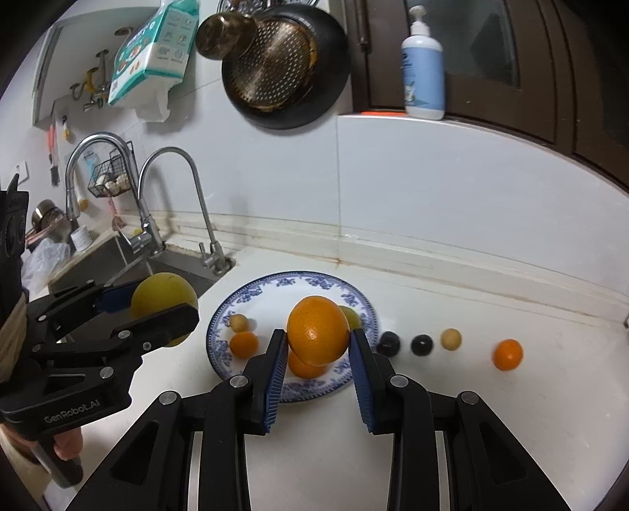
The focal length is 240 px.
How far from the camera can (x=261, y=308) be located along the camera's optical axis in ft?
1.117

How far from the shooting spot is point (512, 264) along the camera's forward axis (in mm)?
303

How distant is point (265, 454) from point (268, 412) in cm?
16.6

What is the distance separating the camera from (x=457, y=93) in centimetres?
25.6

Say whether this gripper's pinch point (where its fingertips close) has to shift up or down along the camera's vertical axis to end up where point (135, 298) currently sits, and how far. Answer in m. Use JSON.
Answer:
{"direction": "up", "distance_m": 0.018}

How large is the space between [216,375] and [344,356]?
0.506ft

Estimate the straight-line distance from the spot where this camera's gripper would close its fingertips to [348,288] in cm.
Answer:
22.8

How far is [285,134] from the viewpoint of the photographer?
0.351 meters

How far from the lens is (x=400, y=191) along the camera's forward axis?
33.4 centimetres

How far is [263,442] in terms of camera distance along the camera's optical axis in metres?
0.188

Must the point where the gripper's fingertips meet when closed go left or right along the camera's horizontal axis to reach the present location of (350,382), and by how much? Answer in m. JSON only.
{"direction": "right", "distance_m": 0.034}

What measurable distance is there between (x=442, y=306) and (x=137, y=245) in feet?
2.224

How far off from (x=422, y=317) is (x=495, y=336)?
4.62 inches

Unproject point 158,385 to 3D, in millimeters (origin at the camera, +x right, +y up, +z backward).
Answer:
(-201, -146, -232)

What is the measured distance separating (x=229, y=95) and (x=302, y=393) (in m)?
0.443

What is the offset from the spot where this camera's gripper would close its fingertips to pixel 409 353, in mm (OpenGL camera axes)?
(109, -64, -135)

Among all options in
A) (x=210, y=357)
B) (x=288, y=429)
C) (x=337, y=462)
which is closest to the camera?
(x=337, y=462)

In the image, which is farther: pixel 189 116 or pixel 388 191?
pixel 189 116

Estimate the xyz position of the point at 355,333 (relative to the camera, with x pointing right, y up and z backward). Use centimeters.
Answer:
(1.8, -3.1, -11.5)

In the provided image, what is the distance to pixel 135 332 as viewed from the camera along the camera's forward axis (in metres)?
0.098

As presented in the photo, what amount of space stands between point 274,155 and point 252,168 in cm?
5.8

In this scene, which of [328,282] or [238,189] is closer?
[328,282]

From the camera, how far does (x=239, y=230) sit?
1.633ft

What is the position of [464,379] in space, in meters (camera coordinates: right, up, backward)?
(0.170, -0.126, -0.223)

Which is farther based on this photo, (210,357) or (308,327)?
(210,357)

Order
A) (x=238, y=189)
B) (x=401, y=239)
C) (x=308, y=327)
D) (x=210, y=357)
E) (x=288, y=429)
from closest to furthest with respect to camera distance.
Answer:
1. (x=308, y=327)
2. (x=288, y=429)
3. (x=210, y=357)
4. (x=401, y=239)
5. (x=238, y=189)

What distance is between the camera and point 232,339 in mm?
266
